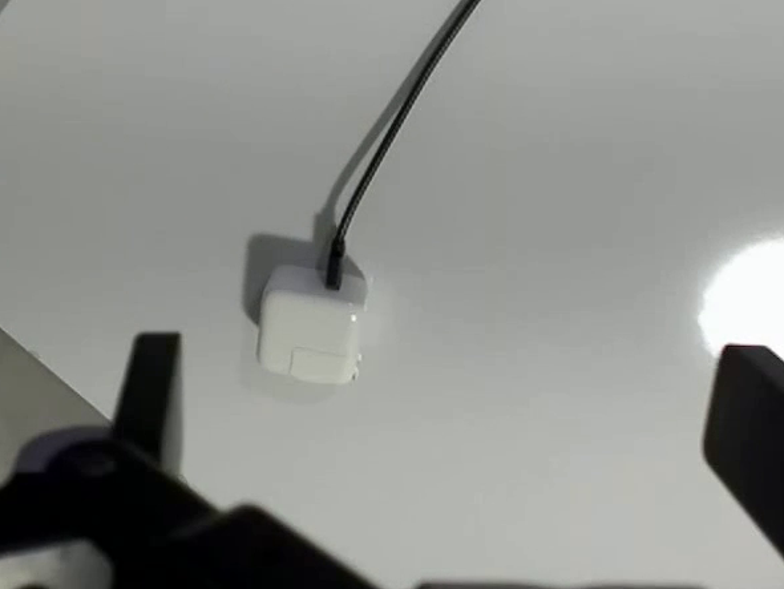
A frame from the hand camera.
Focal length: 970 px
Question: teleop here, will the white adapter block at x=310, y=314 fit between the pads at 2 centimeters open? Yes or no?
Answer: No.

